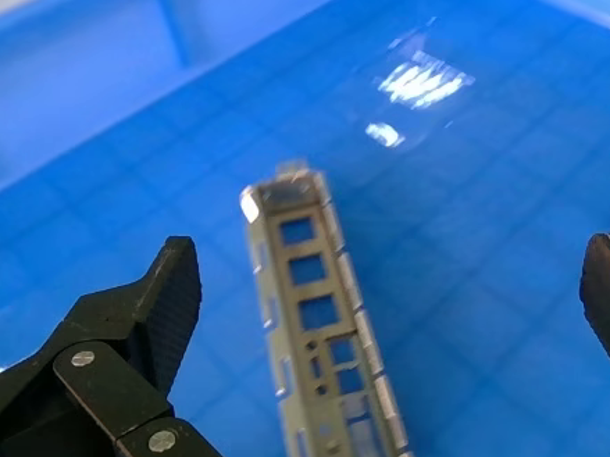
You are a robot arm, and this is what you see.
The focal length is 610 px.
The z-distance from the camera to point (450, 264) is 9.8 inches.
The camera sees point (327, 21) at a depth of 14.4 inches.
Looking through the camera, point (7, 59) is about 11.1 inches away.
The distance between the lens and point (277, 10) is 14.1 inches.
